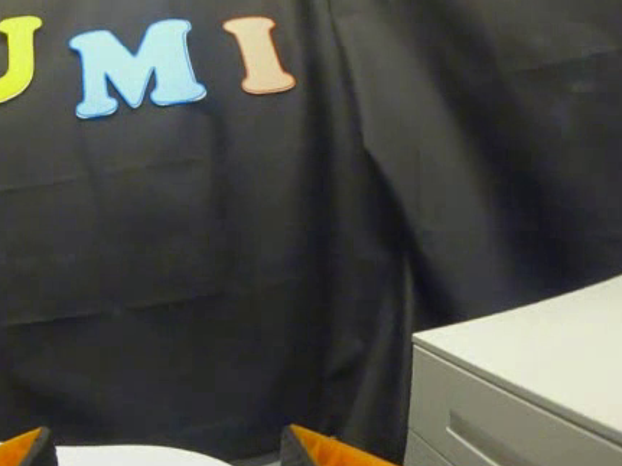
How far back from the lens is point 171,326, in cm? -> 114.1 cm.
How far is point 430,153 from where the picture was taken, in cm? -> 118.4 cm.
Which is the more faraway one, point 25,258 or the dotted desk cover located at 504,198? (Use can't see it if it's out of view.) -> can't see it
